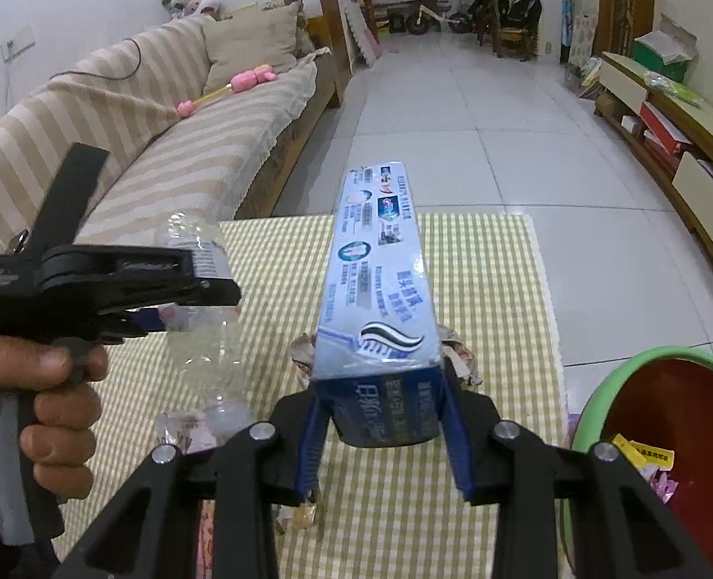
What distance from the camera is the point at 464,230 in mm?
362

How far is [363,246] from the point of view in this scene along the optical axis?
0.130m

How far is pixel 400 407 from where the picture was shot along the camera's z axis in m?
0.095

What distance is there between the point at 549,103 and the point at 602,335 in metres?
1.548

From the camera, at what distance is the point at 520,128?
134.1 cm

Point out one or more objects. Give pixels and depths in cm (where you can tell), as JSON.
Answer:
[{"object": "bottle", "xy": [201, 333], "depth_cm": 19.5}, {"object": "striped sofa", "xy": [168, 146], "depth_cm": 95.3}, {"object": "crumpled paper", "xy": [458, 360]}, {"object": "long blue toothpaste box", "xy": [377, 267], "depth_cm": 11.9}, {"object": "yellow-checked cloth", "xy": [486, 278], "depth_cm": 31.7}]

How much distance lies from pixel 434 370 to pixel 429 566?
0.196 m

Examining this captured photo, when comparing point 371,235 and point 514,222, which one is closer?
point 371,235

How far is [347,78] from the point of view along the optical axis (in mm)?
2060

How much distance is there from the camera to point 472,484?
0.060 metres

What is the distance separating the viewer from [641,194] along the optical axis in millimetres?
943

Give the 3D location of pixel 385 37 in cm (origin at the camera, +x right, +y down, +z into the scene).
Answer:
(28.1, -304.8, 327.4)

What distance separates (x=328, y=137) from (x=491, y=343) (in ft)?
4.952

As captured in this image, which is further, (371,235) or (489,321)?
(489,321)

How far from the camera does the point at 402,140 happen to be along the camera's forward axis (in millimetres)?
1391

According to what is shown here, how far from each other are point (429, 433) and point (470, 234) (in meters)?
0.294

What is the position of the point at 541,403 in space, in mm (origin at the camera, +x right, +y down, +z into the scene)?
(146, 93, 230)

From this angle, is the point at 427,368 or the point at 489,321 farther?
the point at 489,321
